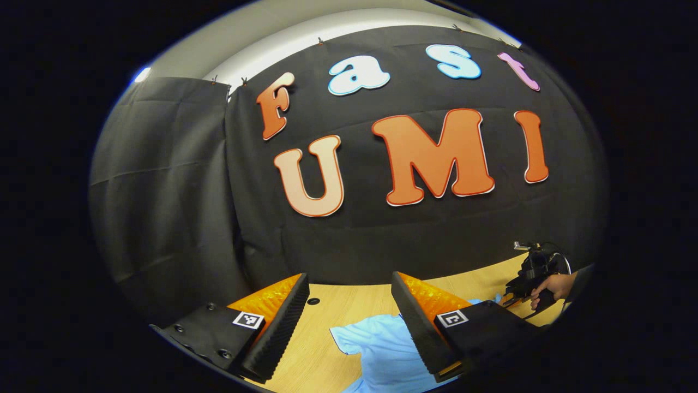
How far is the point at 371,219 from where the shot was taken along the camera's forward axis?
1.943 ft

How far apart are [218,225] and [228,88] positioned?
999mm

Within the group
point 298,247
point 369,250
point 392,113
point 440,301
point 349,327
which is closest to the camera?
point 440,301

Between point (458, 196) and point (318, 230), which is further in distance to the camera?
point (318, 230)

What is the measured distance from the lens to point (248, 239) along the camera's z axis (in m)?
0.718

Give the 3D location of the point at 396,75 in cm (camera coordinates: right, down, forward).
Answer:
(18.8, -54.6, 48.9)

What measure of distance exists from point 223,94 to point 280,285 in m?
1.258

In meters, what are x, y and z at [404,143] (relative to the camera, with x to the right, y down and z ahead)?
(0.180, -0.202, 0.505)

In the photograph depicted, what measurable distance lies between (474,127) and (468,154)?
0.116 metres

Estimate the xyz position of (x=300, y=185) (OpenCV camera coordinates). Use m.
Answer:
(-0.186, -0.063, 0.663)

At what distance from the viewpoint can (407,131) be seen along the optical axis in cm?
49.6

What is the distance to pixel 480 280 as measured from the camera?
45.2 cm

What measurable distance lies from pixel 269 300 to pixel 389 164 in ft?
1.724

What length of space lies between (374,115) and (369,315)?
786 millimetres

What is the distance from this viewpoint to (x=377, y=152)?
0.548m

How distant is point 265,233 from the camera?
0.730 m

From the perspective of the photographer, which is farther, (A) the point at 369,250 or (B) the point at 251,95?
(B) the point at 251,95

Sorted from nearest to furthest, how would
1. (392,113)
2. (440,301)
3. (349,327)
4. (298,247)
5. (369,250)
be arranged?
(440,301) < (349,327) < (392,113) < (369,250) < (298,247)

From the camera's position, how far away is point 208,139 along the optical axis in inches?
24.92

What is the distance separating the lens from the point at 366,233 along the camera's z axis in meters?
0.612

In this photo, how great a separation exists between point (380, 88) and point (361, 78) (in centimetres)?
10.7

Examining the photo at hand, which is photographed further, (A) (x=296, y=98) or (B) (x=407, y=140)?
(A) (x=296, y=98)

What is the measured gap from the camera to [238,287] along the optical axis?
62.2 cm
